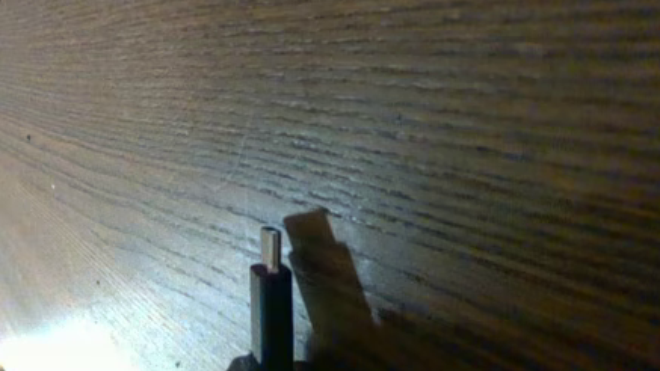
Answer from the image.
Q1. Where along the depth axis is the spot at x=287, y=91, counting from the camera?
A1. The spot at x=287, y=91 lies at roughly 3 inches from the camera.

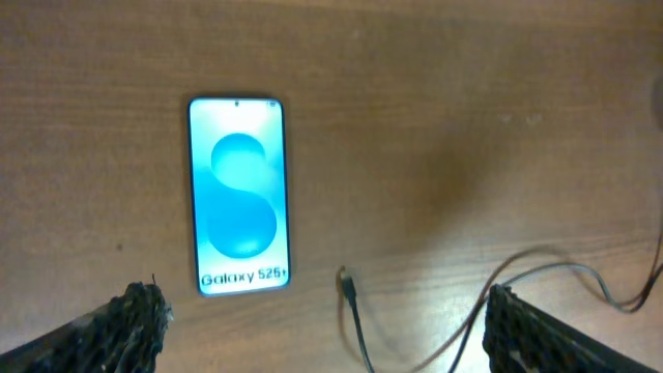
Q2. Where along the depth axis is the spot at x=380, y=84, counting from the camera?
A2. The spot at x=380, y=84 lies at roughly 12 inches from the camera.

